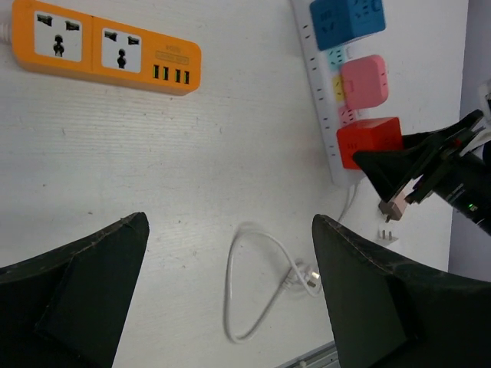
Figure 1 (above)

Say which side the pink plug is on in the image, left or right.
right
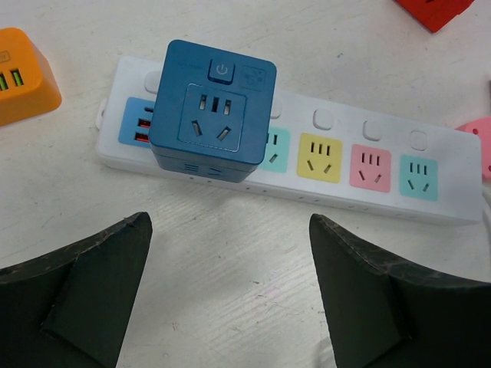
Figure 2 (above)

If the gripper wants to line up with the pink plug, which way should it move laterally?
right
